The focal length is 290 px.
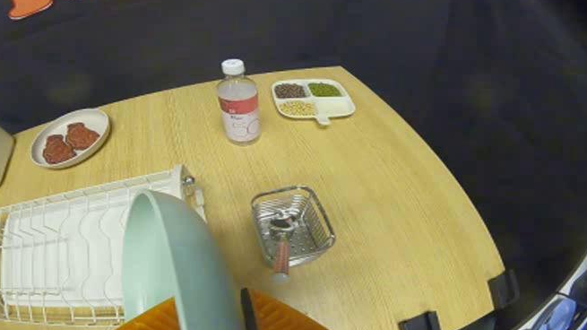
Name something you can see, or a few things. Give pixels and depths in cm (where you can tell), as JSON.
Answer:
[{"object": "white wire dish rack", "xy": [51, 254]}, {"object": "small wire basket", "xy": [301, 219]}, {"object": "pale green plate", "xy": [176, 272], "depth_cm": 9.1}, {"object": "clear bottle", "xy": [238, 103]}, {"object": "light wooden table", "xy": [401, 217], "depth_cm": 44.2}]

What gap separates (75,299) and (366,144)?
55.6 cm

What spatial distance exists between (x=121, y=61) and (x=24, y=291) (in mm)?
605

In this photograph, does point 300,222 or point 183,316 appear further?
point 300,222

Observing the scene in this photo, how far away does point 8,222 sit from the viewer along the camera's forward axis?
1.126ft

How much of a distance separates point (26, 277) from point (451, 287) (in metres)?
0.694

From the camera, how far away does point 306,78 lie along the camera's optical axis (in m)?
0.620

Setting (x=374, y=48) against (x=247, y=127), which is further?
(x=374, y=48)

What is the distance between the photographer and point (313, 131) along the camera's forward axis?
0.524 metres

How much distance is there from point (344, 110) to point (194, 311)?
51.1cm

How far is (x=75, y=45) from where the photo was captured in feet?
1.612

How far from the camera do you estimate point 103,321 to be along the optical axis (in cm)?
28.1

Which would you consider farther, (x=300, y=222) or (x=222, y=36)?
(x=222, y=36)

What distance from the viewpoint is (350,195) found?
457mm

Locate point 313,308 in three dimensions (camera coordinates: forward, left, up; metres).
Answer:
(0.356, -0.038, -0.218)

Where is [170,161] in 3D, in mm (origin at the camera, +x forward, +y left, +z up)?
(467, 206, 9)

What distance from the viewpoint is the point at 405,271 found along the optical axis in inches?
15.49

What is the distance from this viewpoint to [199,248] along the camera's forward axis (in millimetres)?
107
